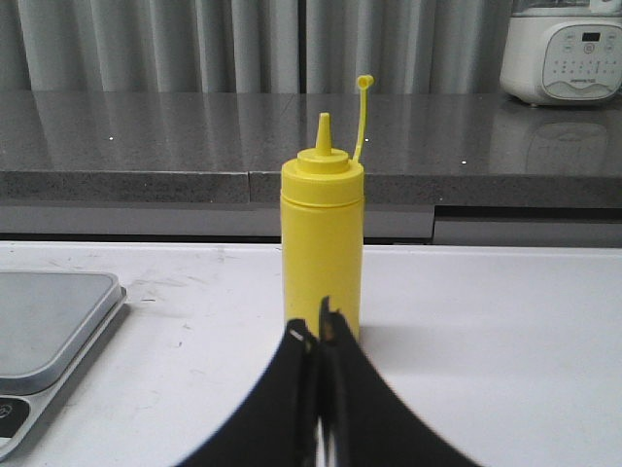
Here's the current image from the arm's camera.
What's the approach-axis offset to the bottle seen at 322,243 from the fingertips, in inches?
I'd say 8.3 inches.
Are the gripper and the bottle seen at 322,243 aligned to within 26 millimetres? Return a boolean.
False
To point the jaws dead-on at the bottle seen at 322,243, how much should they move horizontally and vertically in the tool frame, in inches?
Shift 0.2 inches right and 2.4 inches down.
